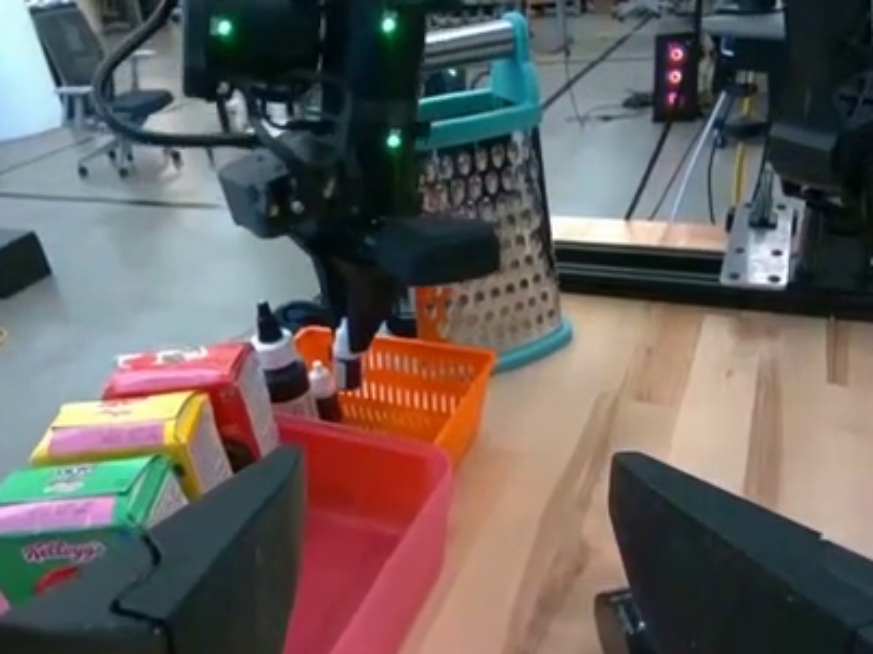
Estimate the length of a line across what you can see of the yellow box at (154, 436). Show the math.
True span ≈ 7.9 cm
Edges: (57, 416), (224, 452)
Apparent span = √((224 − 57)² + (452 − 416)²) = 171 px
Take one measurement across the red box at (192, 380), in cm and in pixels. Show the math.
True span ≈ 7.9 cm
Edges: (142, 353), (274, 425)
Apparent span = √((274 − 142)² + (425 − 353)²) = 150 px
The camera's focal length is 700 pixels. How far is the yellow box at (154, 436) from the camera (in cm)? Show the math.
Distance = focal length × true span / apparent span = 700 × 7.9 / 171 = 32.3 cm
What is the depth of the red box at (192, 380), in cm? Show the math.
Distance = focal length × true span / apparent span = 700 × 7.9 / 150 = 36.9 cm
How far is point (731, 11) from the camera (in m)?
0.993
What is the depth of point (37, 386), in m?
2.337
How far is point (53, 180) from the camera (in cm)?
438.1
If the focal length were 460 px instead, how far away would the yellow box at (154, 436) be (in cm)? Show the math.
Distance = focal length × true span / apparent span = 460 × 7.9 / 171 = 21.3 cm
